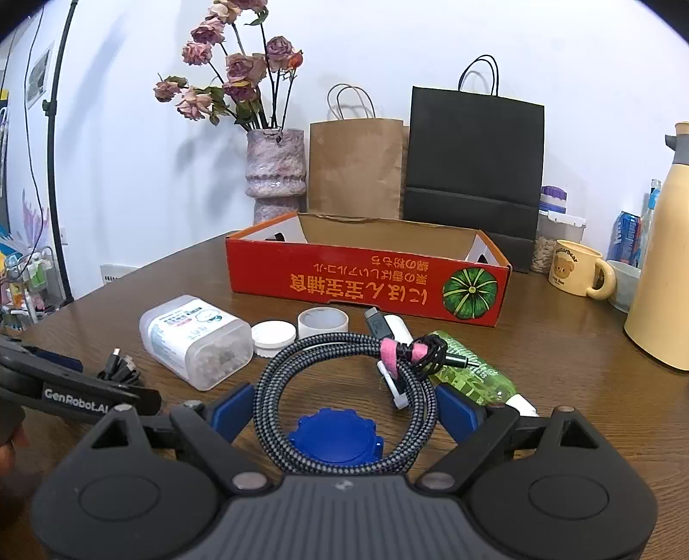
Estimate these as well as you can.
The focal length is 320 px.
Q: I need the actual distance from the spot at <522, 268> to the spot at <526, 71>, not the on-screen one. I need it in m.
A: About 0.446 m
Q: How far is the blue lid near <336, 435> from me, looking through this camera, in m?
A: About 0.170 m
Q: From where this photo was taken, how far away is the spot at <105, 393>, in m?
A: About 0.131 m
